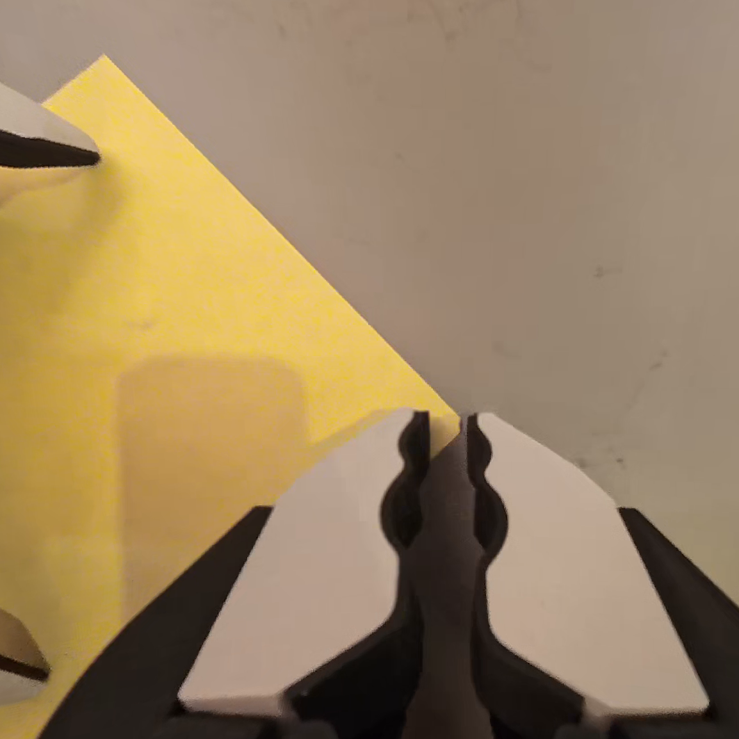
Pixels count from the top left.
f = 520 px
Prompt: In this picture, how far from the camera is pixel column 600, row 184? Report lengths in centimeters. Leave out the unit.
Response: 15.9

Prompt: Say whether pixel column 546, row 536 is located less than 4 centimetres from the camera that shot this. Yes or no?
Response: No.

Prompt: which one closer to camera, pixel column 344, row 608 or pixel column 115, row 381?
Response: pixel column 344, row 608

